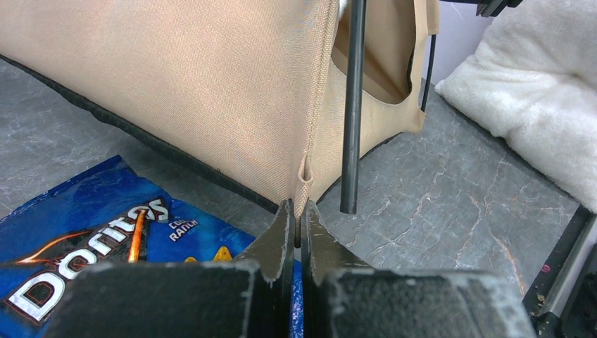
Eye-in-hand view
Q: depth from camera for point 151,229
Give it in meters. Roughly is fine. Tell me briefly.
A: Estimated at 0.26 metres.
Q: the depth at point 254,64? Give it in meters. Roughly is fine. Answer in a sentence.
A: That's 0.15 metres.
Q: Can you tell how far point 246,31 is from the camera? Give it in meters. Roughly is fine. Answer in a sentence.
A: I'd say 0.15 metres.
